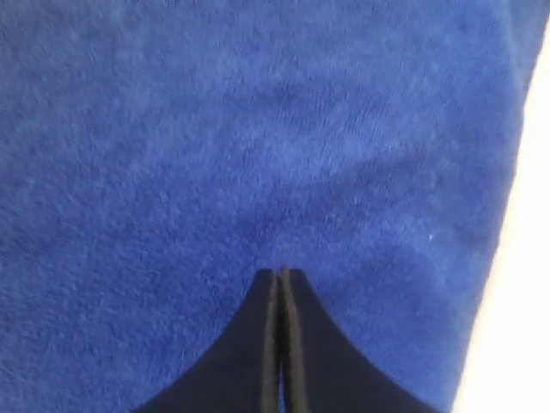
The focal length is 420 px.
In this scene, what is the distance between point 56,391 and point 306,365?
0.077 m

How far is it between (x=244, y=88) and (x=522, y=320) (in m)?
0.133

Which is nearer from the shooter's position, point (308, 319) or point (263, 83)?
point (308, 319)

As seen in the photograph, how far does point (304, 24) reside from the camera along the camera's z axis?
0.144 metres

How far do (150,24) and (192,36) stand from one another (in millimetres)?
13

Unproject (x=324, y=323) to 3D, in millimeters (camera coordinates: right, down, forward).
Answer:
(10, 28, 87)

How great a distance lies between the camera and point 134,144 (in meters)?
0.125

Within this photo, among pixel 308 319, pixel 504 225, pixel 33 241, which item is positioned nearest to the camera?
pixel 308 319

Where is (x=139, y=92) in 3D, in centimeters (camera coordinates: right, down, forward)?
(-4.0, -2.9, 12.8)

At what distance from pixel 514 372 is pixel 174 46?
16.6 cm

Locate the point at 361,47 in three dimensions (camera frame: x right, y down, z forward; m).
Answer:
(0.031, -0.049, 0.148)

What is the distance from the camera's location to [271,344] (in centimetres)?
8.2

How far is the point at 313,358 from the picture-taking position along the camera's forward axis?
0.244 ft

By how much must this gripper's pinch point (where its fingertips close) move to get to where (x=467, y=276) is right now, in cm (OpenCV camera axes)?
(6.6, -0.1, 2.8)

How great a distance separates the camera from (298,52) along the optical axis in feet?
0.464

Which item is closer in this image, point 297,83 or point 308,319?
point 308,319

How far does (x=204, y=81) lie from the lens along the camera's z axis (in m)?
0.133

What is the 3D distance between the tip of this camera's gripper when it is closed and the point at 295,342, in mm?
39

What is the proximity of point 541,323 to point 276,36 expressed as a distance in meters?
0.145

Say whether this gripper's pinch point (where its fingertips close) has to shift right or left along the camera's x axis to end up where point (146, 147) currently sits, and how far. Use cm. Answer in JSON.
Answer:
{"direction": "left", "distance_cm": 3.9}

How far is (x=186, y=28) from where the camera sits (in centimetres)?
13.4

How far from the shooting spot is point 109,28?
0.128 meters

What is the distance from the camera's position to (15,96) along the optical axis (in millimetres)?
119

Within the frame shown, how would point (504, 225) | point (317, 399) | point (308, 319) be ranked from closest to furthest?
point (317, 399) < point (308, 319) < point (504, 225)

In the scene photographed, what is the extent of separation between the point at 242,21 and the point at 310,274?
0.084 metres

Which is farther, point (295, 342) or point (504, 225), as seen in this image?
point (504, 225)

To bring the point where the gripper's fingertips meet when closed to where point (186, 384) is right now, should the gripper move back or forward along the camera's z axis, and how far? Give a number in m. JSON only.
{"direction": "back", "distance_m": 0.053}
